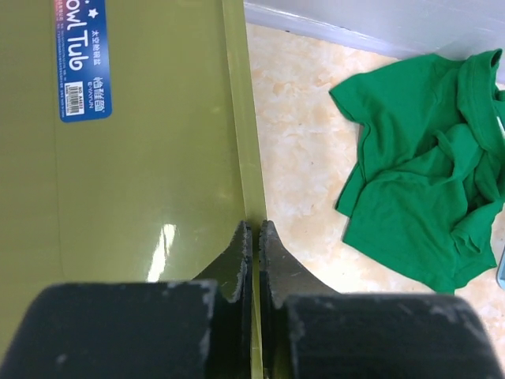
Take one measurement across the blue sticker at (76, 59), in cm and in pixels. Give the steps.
True size ≈ 3.3 cm
Endpoints: (57, 61), (108, 58)
Apparent size = √((108 - 57)² + (61 - 58)²) = 51 px
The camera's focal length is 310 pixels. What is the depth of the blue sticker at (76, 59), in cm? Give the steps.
Depth = focal length × true size / apparent size = 310 × 3.3 / 51 = 20.1 cm
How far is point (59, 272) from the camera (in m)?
0.182
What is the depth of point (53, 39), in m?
0.194
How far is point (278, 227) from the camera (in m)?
0.426
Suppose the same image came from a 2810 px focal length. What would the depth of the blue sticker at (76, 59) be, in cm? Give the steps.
Depth = focal length × true size / apparent size = 2810 × 3.3 / 51 = 181.8 cm
